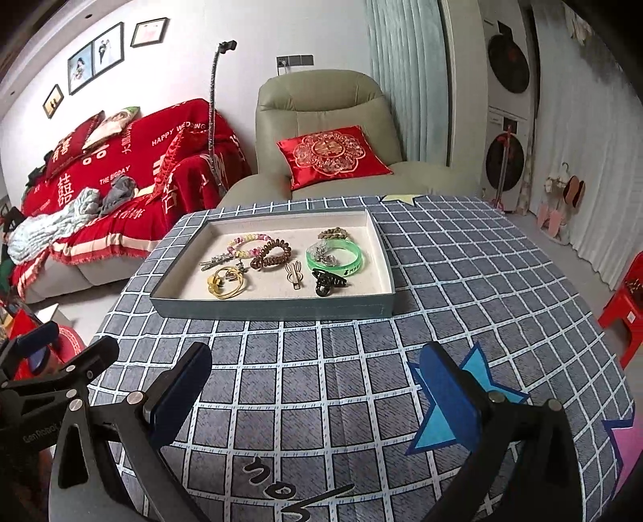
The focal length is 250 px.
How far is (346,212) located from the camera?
0.40 meters

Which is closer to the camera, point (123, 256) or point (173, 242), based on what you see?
point (173, 242)

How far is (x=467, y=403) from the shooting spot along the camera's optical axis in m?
0.06

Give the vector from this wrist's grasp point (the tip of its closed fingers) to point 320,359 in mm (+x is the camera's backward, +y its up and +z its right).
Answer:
(-91, -43, 4)

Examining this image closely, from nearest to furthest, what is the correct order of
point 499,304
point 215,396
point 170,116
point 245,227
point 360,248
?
point 215,396 → point 499,304 → point 360,248 → point 245,227 → point 170,116

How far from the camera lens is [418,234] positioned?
385 mm

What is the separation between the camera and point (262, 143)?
1144 mm

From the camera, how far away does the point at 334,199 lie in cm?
52.4

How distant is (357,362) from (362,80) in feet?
4.85

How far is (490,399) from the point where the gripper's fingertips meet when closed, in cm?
9.1

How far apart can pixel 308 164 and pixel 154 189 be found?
0.75 meters

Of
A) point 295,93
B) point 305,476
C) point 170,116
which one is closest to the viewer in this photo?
point 305,476

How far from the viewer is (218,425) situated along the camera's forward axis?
171 millimetres

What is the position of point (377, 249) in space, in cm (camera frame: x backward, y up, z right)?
(-33.2, 3.4, 8.6)

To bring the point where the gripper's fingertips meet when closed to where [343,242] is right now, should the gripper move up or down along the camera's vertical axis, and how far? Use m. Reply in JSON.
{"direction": "up", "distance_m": 0.081}

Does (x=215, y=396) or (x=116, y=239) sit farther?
(x=116, y=239)

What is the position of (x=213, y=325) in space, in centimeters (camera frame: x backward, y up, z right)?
(-26.5, -5.9, -11.6)

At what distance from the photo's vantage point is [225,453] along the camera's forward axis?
151mm

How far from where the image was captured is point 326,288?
0.28 meters

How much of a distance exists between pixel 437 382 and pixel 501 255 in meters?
0.36

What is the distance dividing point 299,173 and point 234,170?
0.58 meters

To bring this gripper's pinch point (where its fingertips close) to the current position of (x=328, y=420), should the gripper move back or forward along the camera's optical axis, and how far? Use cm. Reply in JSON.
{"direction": "forward", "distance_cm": 4.4}

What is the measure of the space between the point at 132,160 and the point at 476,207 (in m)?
1.85

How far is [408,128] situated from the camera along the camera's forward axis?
1.14 m

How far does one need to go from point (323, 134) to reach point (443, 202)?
0.77 metres

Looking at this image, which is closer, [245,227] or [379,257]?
[379,257]

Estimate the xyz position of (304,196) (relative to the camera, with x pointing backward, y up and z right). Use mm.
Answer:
(-830, 268, -36)
